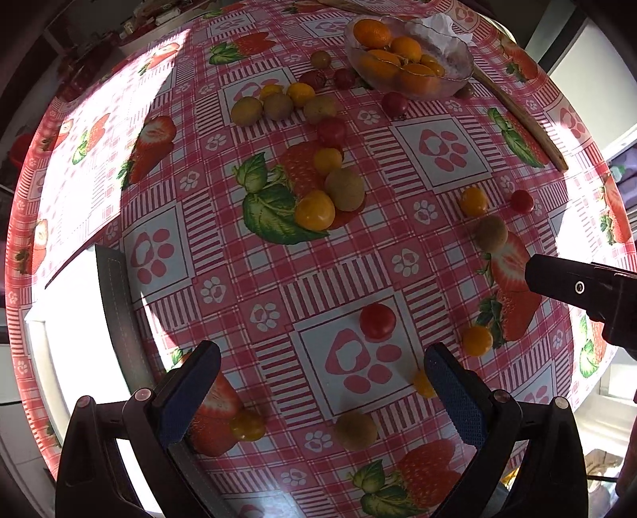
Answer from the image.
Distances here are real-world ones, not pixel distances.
How far would I have to move to get from the spot at (259, 258) to the spot at (374, 99) in a straight line?
Answer: 17.2 cm
Estimate how far from the lens the spot at (374, 99) is.
Answer: 17.8 cm
Estimate the camera's range to the spot at (271, 480).
Answer: 13.4 cm
Find the real distance, not the image one, between the spot at (261, 411) and the spot at (326, 292).
Answer: 9.3 cm
What distance separates the spot at (316, 169) from the camera?
Answer: 16.8 cm
What depth does the camera see the spot at (261, 411) at?
Answer: 14.4 cm
dist the spot at (271, 480) to the spot at (316, 169)?
Answer: 23.7 cm
